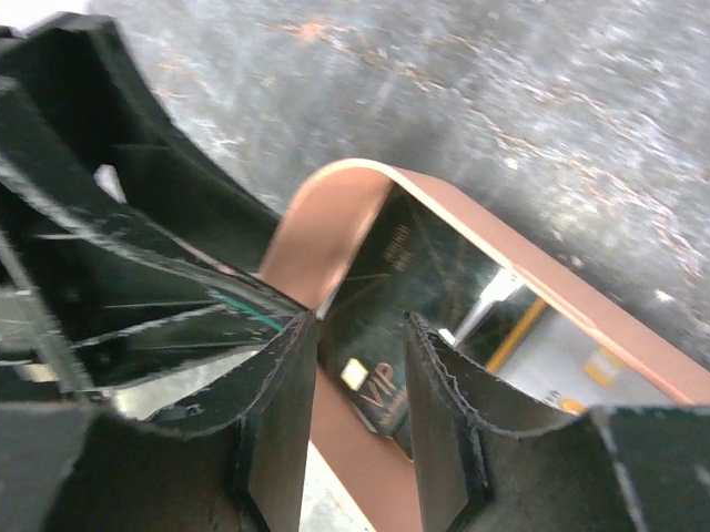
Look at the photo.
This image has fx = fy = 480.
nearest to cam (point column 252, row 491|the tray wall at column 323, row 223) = Point column 252, row 491
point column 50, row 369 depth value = 16 centimetres
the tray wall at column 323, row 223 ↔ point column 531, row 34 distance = 10 centimetres
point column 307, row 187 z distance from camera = 17 centimetres
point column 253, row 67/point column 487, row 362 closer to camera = Point column 487, row 362
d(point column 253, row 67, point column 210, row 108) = 5 centimetres
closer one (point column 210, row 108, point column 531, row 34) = Point column 531, row 34
